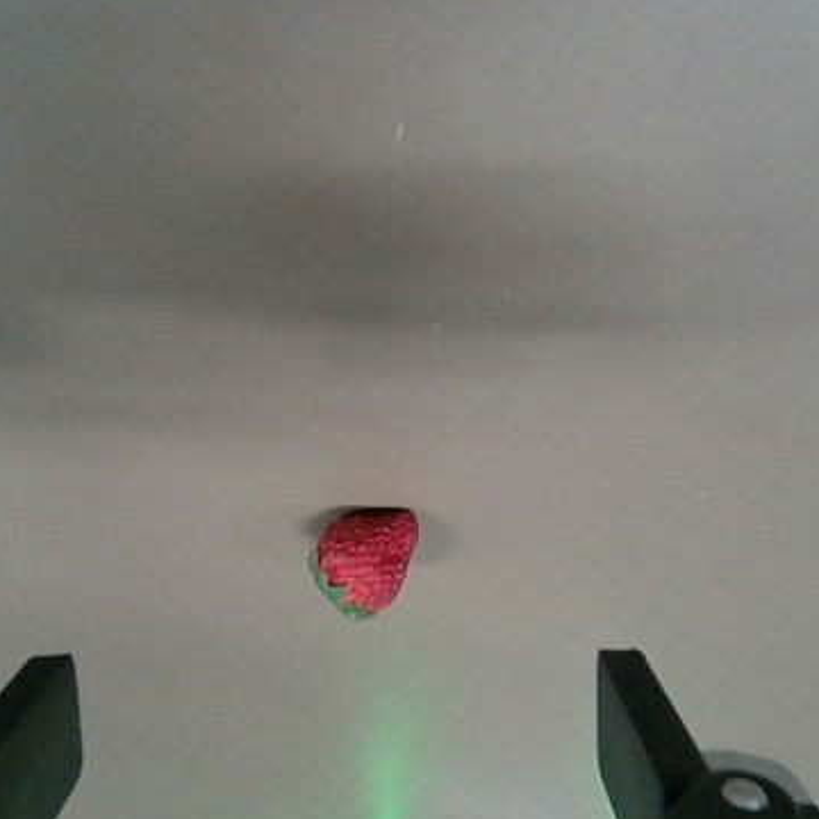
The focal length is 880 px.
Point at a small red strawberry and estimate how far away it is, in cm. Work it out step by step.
Position in the image: (362, 551)
Edges: (338, 606), (386, 509)
Span in pixels = sqrt((386 - 338)**2 + (606 - 509)**2) = 108 px
True span ~ 3.5 cm
Depth = focal length * true span / span in pixels = 880 * 3.5 / 108 = 28.5 cm
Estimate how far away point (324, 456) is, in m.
0.28
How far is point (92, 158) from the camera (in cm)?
21.6
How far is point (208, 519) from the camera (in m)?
0.31
